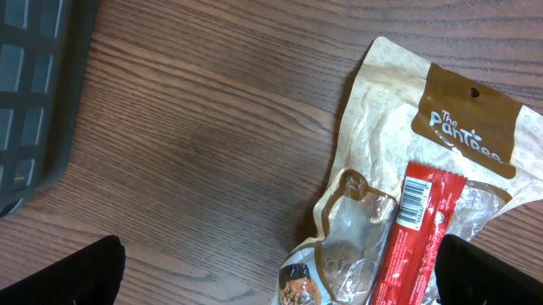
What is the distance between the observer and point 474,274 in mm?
73

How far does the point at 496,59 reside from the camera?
0.198m

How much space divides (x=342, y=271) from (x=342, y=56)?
0.525ft

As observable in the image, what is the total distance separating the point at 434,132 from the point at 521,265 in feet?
0.458

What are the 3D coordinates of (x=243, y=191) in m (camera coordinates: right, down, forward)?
(-0.023, 0.032, 0.230)

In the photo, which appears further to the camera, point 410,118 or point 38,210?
point 38,210

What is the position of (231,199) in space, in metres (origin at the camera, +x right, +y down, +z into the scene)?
(-0.034, 0.039, 0.232)

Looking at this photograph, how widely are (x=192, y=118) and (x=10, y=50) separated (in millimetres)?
113

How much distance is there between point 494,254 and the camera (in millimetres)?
216

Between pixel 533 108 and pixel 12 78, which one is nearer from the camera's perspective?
pixel 12 78

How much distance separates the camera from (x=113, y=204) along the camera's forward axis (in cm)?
24.4

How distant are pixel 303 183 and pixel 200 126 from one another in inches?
3.72

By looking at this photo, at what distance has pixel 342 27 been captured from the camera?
0.206 meters

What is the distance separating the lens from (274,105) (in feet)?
0.718

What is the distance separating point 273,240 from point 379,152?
0.112 m

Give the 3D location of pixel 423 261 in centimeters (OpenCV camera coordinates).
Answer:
(10.2, 7.3, 18.5)

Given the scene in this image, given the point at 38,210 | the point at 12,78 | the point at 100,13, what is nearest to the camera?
the point at 12,78

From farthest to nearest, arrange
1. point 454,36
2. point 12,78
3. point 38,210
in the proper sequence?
point 38,210 → point 454,36 → point 12,78

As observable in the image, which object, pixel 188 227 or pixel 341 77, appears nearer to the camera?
pixel 341 77

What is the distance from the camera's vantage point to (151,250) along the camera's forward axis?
24.6 cm

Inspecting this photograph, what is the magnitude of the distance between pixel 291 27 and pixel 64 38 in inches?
6.30

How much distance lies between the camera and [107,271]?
81 mm

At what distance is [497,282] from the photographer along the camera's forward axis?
0.065 metres
